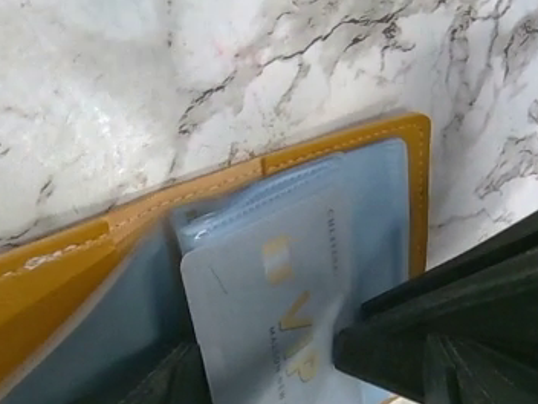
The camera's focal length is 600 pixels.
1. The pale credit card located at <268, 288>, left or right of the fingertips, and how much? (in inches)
Roughly 0.5 in left for the pale credit card located at <268, 288>.
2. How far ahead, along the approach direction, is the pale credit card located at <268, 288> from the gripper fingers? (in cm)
Close to 1.1 cm.
